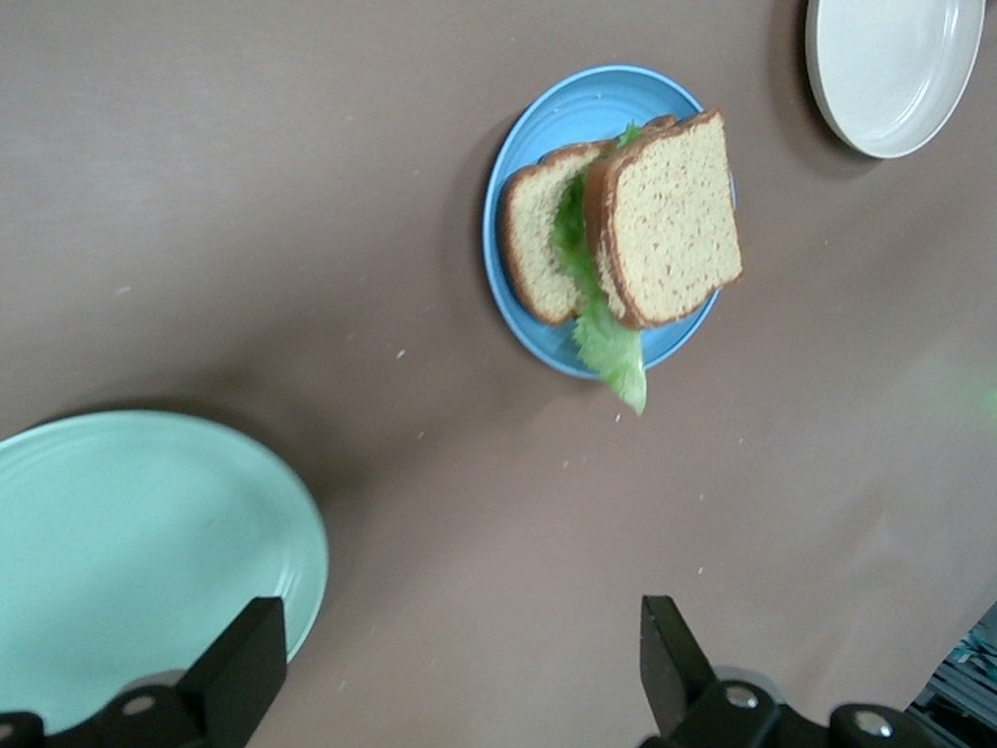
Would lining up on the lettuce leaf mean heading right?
yes
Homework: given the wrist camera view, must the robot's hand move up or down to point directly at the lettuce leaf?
up
